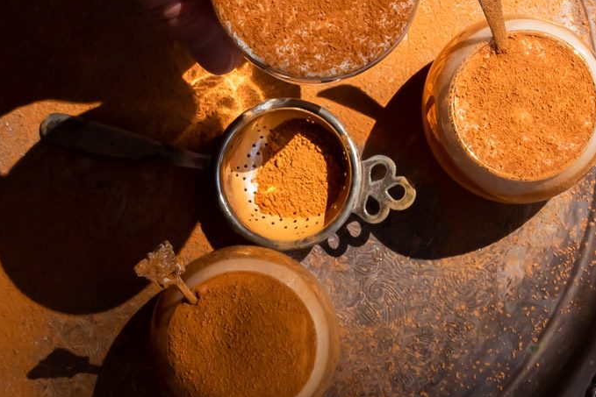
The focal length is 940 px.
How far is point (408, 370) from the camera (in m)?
0.421
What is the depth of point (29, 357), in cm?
41.9
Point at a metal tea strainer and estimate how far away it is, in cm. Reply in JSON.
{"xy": [247, 163], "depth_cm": 41.8}
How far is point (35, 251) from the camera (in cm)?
42.0
